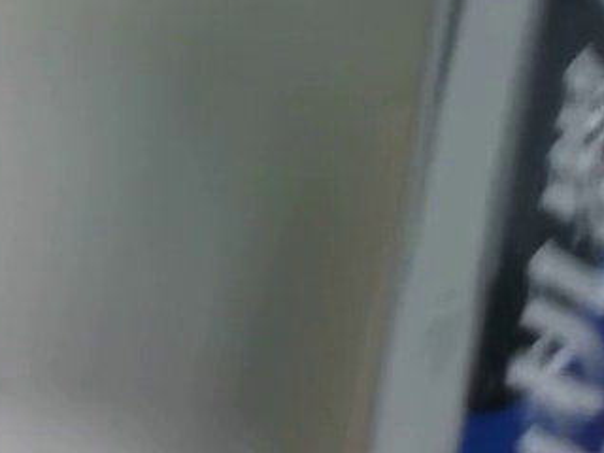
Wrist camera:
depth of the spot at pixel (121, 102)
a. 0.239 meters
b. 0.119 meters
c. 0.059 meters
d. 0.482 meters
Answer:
a. 0.239 meters
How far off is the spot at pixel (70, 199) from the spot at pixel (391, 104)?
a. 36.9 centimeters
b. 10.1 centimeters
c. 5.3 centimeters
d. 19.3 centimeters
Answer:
b. 10.1 centimeters
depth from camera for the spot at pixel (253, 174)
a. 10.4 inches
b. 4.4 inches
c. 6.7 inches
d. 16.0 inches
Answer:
a. 10.4 inches
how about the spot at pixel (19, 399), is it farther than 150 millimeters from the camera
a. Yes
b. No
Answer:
a. Yes
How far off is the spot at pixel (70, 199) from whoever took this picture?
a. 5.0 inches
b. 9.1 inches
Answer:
b. 9.1 inches
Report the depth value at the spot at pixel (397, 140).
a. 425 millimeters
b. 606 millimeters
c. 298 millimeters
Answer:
c. 298 millimeters
